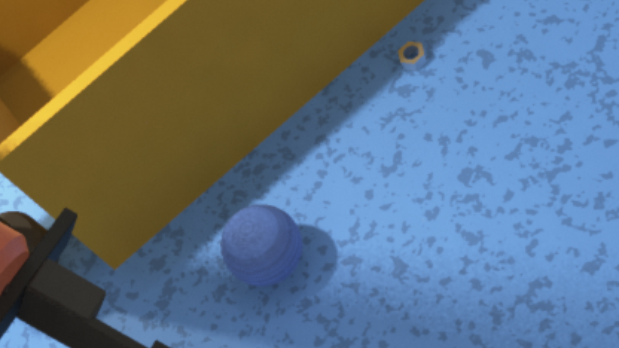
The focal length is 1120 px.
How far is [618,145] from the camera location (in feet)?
2.577

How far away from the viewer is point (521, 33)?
0.857 metres

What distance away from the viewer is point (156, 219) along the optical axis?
86.9cm

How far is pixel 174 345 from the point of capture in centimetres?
82.5

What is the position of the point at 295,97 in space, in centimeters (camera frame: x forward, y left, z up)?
(88.0, 1.1, 6.0)

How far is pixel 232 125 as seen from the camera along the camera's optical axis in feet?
2.807

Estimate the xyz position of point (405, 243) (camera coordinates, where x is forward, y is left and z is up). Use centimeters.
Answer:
(80.3, -6.9, -5.0)

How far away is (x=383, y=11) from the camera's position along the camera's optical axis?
88.0 centimetres

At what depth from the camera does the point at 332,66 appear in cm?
88.4

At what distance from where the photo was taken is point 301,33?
0.838 m

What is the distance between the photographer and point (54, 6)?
1006 mm

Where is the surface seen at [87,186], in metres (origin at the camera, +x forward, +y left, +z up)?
(0.801, 0.159, -0.009)
